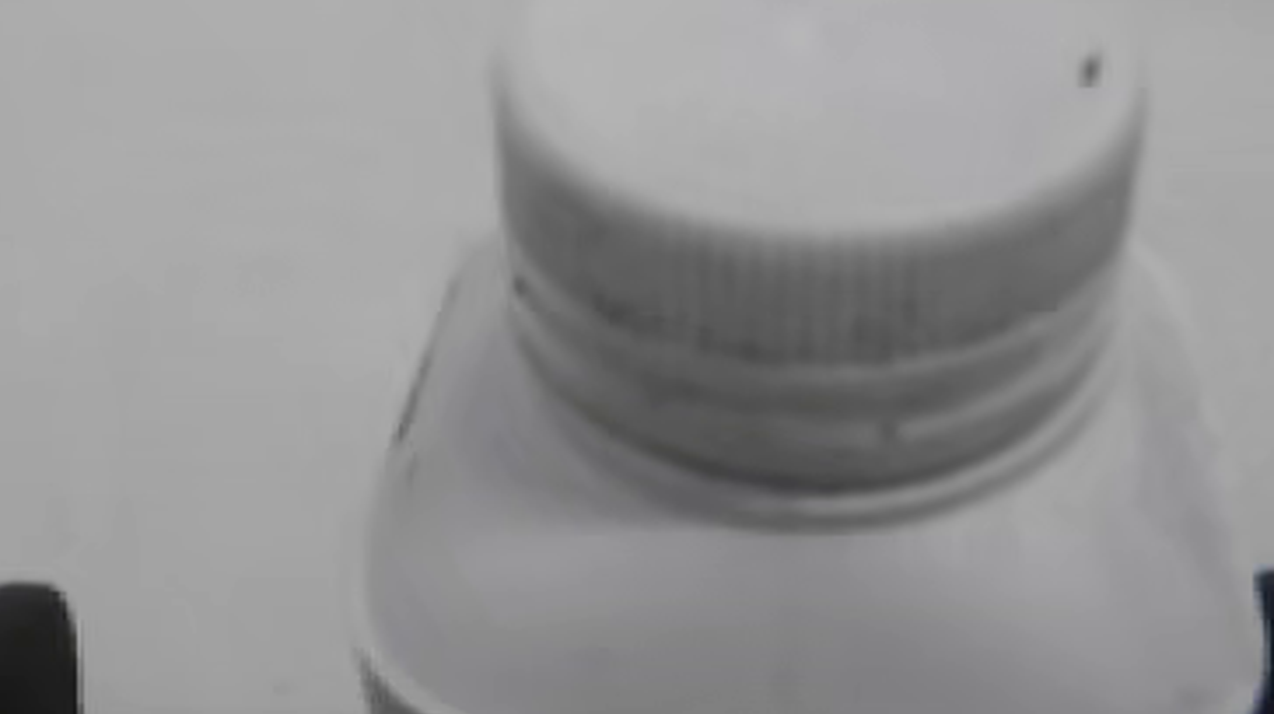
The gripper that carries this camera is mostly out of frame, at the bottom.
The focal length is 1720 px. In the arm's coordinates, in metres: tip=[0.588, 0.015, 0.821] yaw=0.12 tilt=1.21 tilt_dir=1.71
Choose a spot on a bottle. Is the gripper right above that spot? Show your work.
Bottle: pixel (806, 645)
Where the gripper would land: (648, 706)
Error right in the image ~ 0.010 m
Error up in the image ~ -0.009 m, ignoring height (the point only appears above the landing spot because of the viewpoint)
Image right, in the arm's axes = (cos(yaw), sin(yaw)) = (cos(0.12), sin(0.12)) = (0.993, 0.120)
Image up, in the arm's axes = (-sin(yaw), cos(yaw)) = (-0.120, 0.993)
Move = error right * image right + error up * image up = 0.010 * (0.993, 0.120) + (-0.009) * (-0.120, 0.993) = (0.011, -0.008) m
Target = tip + move = (0.588, 0.015) + (0.011, -0.008) = (0.599, 0.007) m
Distance to move = sqrt(0.011**2 + (-0.008)**2) = 0.014 m
Lined up (within 0.02 m)? 0.014 < 0.02, so yes
